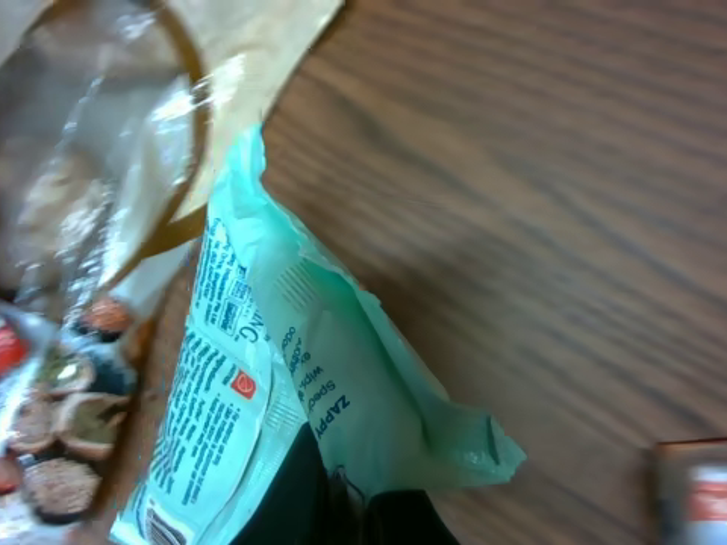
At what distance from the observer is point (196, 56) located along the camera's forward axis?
14.5 cm

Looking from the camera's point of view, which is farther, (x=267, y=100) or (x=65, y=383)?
(x=267, y=100)

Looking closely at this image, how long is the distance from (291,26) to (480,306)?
4.04 inches

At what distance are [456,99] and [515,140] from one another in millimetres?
22

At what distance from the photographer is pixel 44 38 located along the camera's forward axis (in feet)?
0.486

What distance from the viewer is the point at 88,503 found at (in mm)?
151

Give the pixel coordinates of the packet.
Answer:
(314, 377)

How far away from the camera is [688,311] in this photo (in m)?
0.134

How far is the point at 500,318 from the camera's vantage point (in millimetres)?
141

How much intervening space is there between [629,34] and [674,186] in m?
0.048

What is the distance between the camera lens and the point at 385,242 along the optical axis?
14.8 cm

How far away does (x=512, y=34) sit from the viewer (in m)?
0.150

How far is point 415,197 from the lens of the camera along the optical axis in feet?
0.487

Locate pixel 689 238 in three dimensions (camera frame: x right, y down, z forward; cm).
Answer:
(9.0, -0.9, 13.6)

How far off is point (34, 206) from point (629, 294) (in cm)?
17.1

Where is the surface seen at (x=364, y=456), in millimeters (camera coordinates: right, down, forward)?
(0, 29, 77)
